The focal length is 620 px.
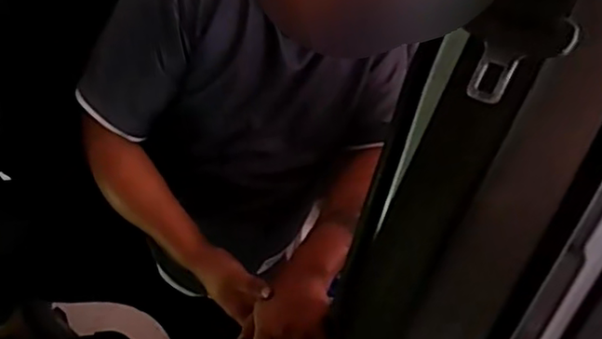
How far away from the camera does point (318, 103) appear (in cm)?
86.1

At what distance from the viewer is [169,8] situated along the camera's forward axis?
736 mm

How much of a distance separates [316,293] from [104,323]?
1165mm

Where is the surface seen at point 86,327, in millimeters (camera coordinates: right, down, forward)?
(-627, 458, 1706)

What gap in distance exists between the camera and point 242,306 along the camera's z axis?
30.64 inches

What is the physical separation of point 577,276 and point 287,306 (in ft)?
0.976

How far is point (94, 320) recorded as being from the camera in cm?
171.7

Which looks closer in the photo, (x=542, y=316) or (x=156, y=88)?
(x=542, y=316)

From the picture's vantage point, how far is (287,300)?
75.6cm

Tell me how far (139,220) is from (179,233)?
56 millimetres

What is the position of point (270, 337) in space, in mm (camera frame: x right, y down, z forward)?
(-43, 203, 750)

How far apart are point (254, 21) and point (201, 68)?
8.5 cm

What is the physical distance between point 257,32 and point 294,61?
6.4 centimetres

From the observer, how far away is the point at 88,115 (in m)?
0.785

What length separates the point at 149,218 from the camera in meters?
0.798

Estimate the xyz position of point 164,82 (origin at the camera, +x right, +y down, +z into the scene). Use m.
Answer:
(-0.177, -0.109, 0.769)

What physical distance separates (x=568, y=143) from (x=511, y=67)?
5.02 inches

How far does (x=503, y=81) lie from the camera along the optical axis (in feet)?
1.505

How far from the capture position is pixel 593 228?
0.599 m
